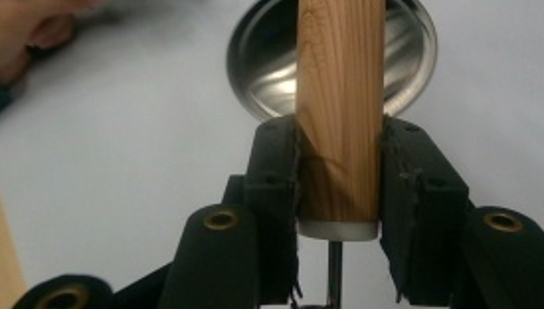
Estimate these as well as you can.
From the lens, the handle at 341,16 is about 10.1 cm away.
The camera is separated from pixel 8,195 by 30.4 cm.
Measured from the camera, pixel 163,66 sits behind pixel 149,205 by 5.0 cm.
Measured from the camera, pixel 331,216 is 9.8 cm away.
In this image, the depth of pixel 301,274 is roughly 23.7 cm.
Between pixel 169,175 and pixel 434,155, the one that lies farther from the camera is pixel 169,175.
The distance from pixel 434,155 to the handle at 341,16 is 4.0 cm.
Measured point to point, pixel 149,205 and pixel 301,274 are 10.7 cm apart.
